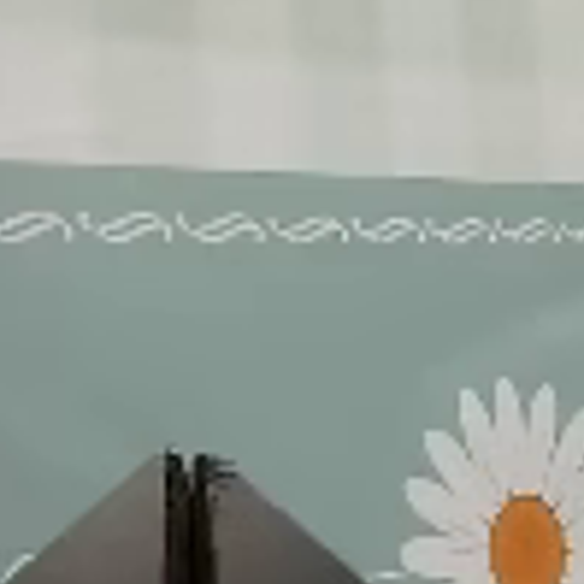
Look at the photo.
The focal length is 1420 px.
What's the camera's distance to the spot at pixel [457, 368] (mm)? -> 494 millimetres
How much more remote from the camera is the spot at pixel [309, 32] than the spot at pixel [8, 463] (mm)? -> 86 millimetres
the depth at the spot at pixel [486, 415] (mm)? -> 500 millimetres
Say whether the spot at pixel [126, 238] is located less than 200 millimetres from the camera that shot this. True or false? -> false
If I'm looking through this camera, how far away is the spot at pixel [174, 286] (mm)? -> 426 millimetres
I'd like the distance from the camera to the spot at pixel [374, 522]. In mm, please. -> 462 millimetres
